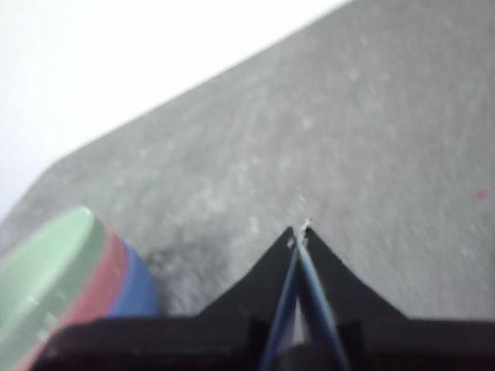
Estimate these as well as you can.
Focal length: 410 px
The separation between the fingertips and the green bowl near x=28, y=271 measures 0.34 metres.
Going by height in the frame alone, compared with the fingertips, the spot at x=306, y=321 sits lower.
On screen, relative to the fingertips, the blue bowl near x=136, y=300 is lower.
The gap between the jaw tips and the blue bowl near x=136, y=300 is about 0.23 metres.
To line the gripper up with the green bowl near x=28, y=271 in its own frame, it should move 0.24 metres left and 0.15 metres down.
